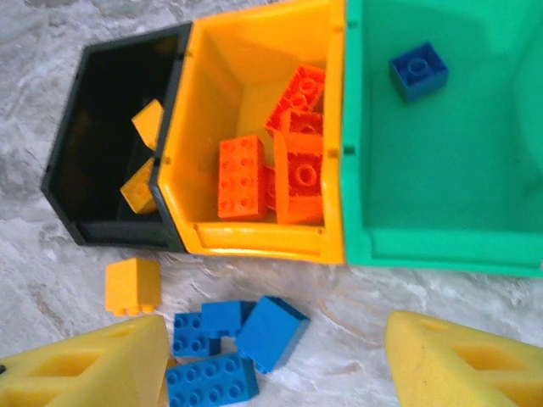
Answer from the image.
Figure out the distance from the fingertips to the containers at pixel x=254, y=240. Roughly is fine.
around 14cm
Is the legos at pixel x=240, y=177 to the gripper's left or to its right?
left
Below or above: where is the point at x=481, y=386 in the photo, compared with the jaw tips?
below
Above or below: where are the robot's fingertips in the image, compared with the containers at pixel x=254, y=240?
below
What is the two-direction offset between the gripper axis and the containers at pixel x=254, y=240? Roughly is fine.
1cm left and 5cm down
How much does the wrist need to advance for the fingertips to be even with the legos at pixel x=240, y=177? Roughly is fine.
around 17cm
